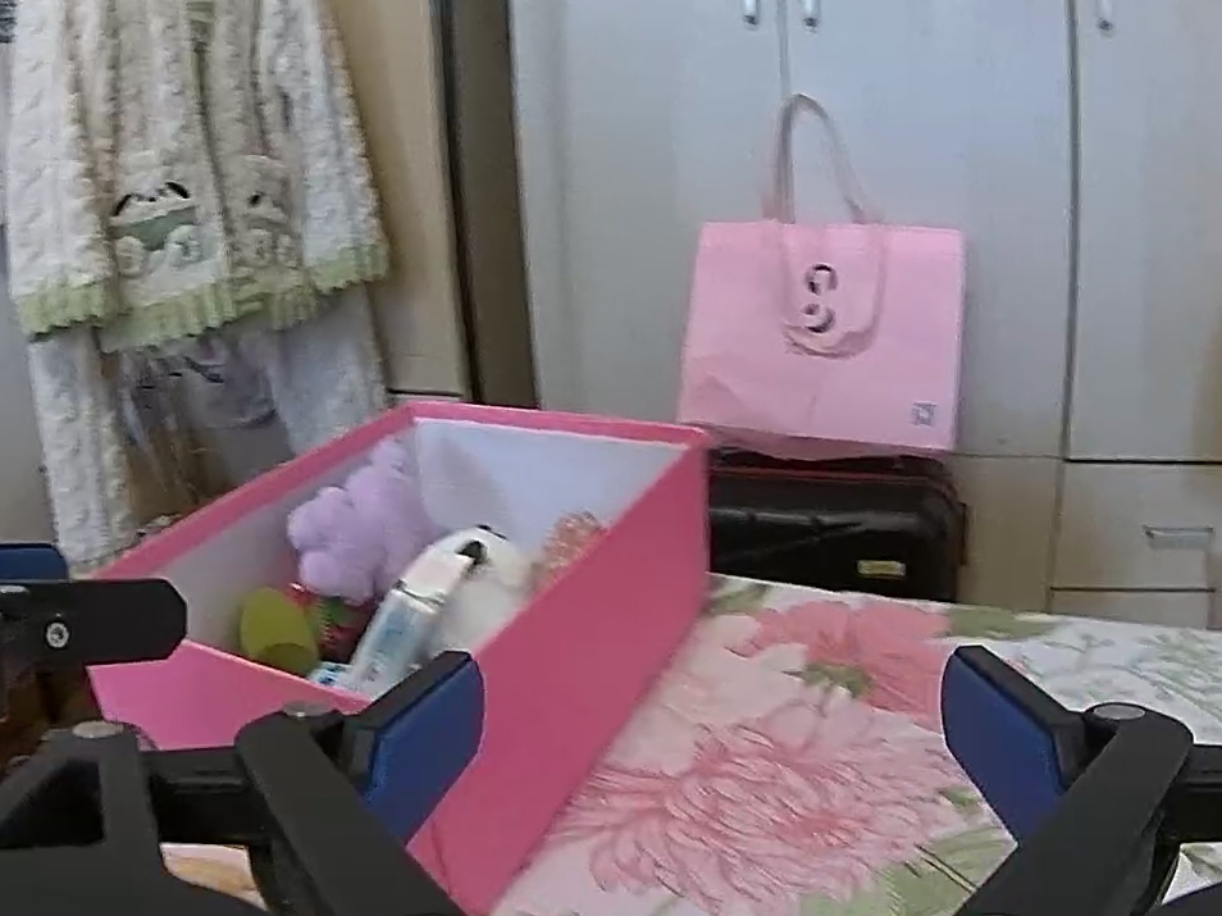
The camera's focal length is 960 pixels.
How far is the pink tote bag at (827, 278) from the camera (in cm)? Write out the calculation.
True size ≈ 31.4 cm
Edge pixels: (694, 269), (964, 289)
Apparent size = √((964 − 694)² + (289 − 269)²) = 271 px
Depth = focal length × true size / apparent size = 960 × 31.4 / 271 = 111.2 cm
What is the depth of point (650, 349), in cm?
123.6
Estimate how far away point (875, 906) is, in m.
0.33
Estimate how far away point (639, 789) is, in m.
0.41
